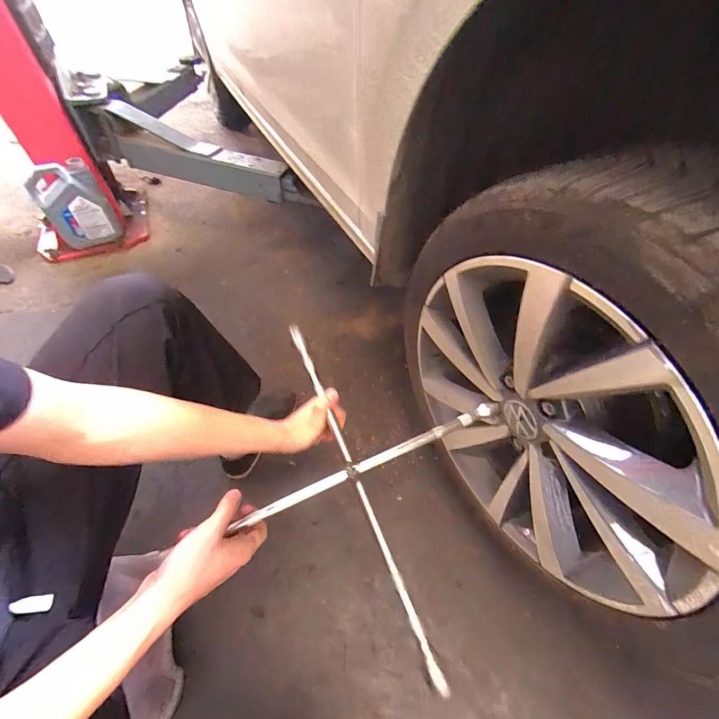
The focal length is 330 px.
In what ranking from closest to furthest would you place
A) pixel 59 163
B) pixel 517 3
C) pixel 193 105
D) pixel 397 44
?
pixel 517 3, pixel 397 44, pixel 59 163, pixel 193 105

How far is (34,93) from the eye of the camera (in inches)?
41.00

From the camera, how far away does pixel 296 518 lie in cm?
75.1

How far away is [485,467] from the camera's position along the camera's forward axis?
24.22 inches

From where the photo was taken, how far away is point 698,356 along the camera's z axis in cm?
24.2

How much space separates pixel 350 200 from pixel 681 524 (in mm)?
672

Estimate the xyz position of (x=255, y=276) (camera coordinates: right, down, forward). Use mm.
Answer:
(-392, -316, 1263)

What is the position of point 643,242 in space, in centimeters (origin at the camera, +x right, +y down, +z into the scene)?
(20.9, -8.6, 24.5)

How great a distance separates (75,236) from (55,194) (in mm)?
146

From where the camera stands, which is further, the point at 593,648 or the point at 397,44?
the point at 593,648

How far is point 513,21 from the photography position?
1.054 feet

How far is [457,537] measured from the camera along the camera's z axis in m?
0.741

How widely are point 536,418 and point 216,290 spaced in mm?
1162

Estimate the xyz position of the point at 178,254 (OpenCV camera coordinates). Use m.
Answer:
(-0.745, -0.430, 1.368)

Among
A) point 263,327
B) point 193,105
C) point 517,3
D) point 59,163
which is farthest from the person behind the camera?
point 193,105

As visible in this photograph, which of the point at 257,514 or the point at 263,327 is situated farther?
the point at 263,327

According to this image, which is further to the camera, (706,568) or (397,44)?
(397,44)

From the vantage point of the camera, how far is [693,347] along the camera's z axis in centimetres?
24.1

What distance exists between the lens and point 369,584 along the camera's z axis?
26.78 inches

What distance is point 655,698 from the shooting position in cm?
57.8

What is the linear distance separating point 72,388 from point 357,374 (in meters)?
0.811

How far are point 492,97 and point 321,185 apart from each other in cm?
47.8

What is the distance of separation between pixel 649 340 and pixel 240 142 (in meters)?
2.516
